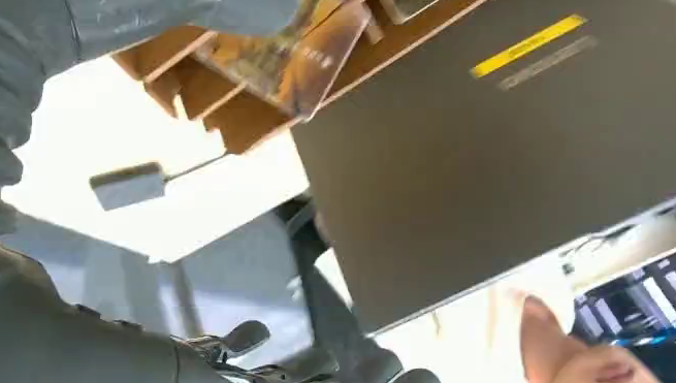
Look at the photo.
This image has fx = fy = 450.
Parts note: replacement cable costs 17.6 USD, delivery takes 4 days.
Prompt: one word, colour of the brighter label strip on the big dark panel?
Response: Yellow

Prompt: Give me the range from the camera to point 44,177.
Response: Measured from the camera, point 44,177 is 374 mm away.

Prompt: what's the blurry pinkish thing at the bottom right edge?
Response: It looks like part of a person's hand.

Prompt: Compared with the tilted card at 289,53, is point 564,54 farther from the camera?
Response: yes

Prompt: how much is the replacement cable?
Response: 17.6 USD

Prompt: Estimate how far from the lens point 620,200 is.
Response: Along the camera's viewing axis, point 620,200 is 239 mm out.

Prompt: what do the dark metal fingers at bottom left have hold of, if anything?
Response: nothing that I can see

